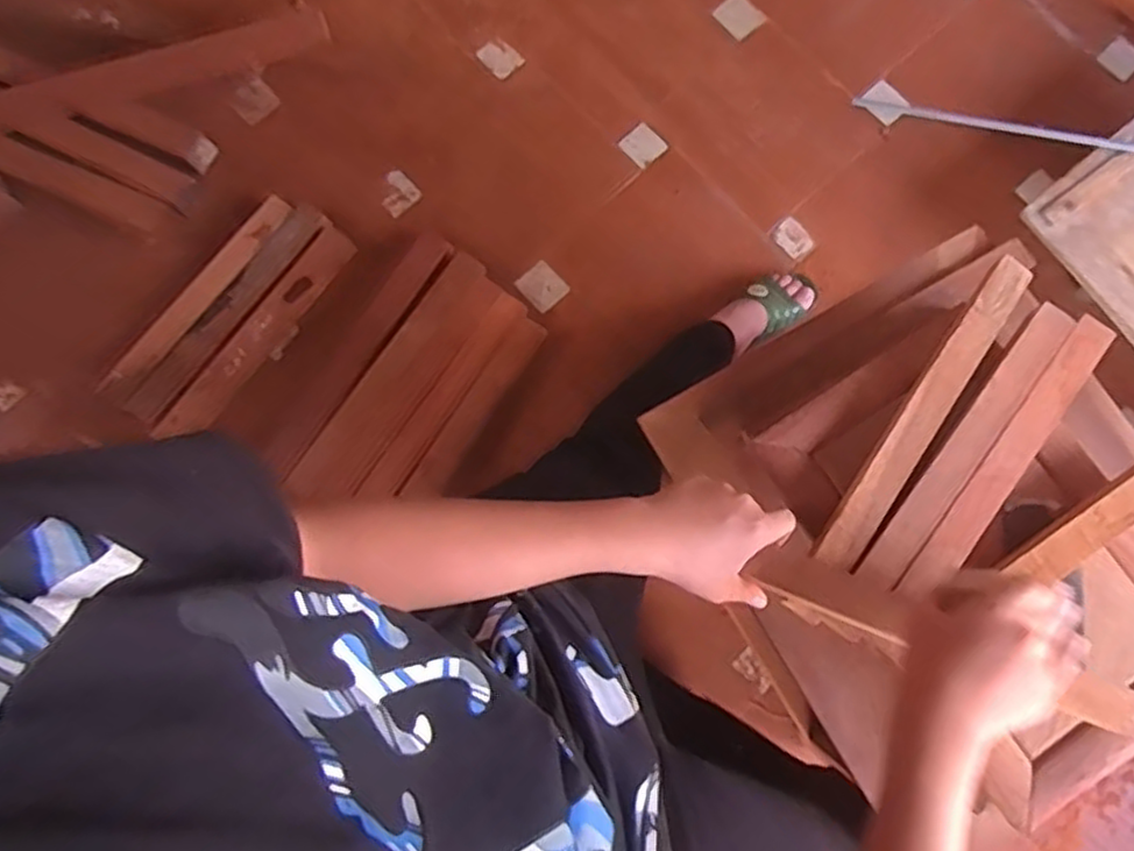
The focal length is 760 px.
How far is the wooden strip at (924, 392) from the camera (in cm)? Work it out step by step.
Edge pixels: (1016, 259), (828, 564)
Physical size ≈ 29.9 cm
Apparent size = √((1016 − 828)² + (564 − 259)²) = 358 px
Depth = focal length × physical size ÷ apparent size = 760 × 29.9 ÷ 358 = 63.5 cm
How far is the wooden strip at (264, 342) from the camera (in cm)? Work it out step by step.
Edge pixels: (346, 238), (172, 436)
Physical size ≈ 42.0 cm
Apparent size = √((346 − 172)² + (436 − 238)²) = 264 px
Depth = focal length × physical size ÷ apparent size = 760 × 42.0 ÷ 264 = 120.9 cm
